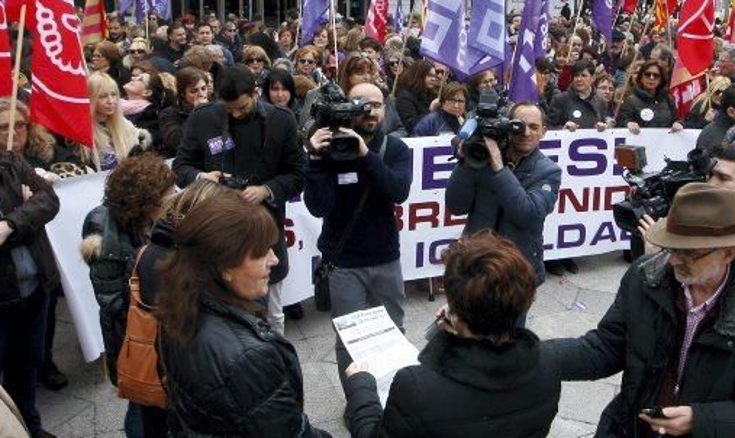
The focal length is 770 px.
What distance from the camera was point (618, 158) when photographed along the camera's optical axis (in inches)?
141

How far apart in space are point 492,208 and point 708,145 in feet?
7.69

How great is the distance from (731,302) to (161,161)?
2.42 m

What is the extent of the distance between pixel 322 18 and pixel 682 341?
722cm

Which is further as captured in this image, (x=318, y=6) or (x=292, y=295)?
(x=318, y=6)

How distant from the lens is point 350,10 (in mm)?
34973

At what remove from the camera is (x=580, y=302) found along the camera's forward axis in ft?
20.4

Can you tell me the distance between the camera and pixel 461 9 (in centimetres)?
621

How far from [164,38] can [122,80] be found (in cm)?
310

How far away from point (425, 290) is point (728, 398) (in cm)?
434

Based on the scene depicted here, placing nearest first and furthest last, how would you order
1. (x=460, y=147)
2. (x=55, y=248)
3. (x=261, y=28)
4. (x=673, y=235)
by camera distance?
(x=673, y=235) → (x=460, y=147) → (x=55, y=248) → (x=261, y=28)

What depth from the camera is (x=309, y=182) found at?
13.2 ft

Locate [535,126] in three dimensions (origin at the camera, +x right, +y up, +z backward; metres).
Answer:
(0.90, 0.49, -4.00)

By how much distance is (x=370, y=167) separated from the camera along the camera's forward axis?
12.8ft

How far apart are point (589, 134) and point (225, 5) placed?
29.0m

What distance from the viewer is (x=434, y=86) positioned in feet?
23.7

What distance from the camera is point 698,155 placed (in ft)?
10.9

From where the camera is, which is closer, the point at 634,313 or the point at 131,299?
the point at 634,313

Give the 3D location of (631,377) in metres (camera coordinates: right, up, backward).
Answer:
(0.87, -0.52, -2.47)

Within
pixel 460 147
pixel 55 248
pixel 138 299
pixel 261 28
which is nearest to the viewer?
pixel 138 299

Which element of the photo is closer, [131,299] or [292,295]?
[131,299]

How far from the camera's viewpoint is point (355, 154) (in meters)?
3.84

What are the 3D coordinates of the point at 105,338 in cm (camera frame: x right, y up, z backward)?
(-115, -52, -355)
